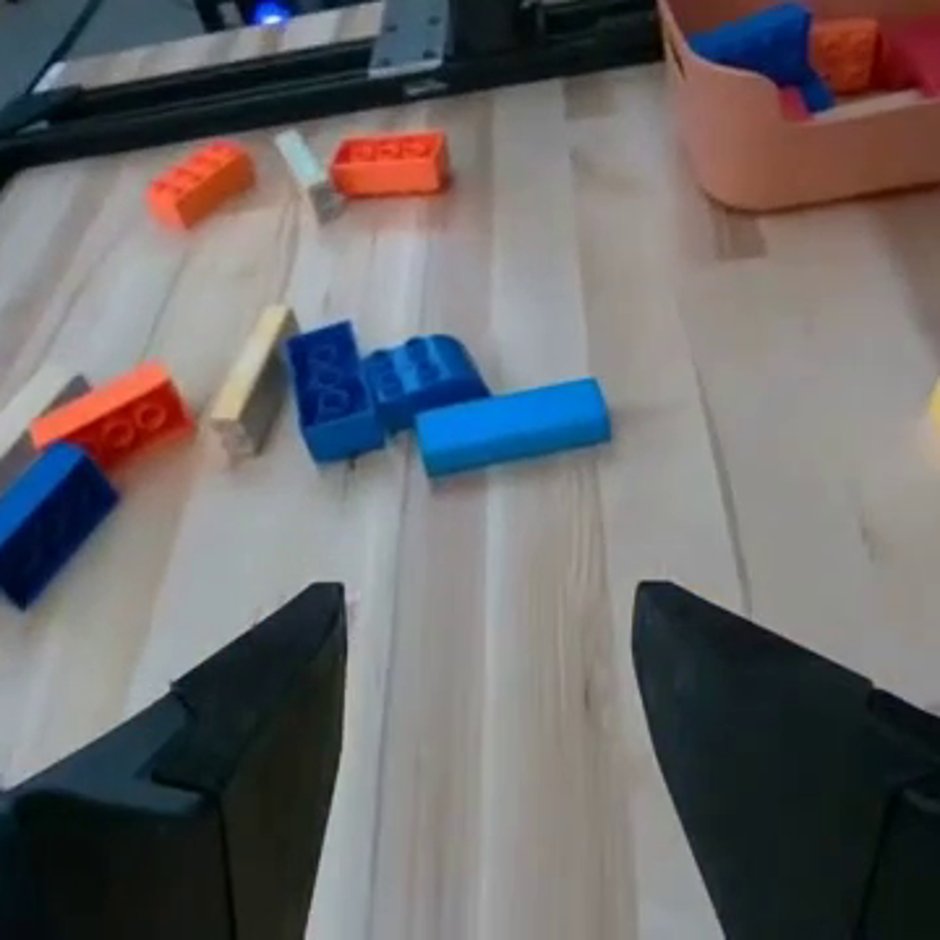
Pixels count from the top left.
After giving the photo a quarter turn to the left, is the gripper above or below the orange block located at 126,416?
Above
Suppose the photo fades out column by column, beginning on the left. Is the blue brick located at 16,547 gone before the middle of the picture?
Yes
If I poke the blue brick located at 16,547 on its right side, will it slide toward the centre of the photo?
No
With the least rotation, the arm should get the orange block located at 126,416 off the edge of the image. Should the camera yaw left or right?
Right
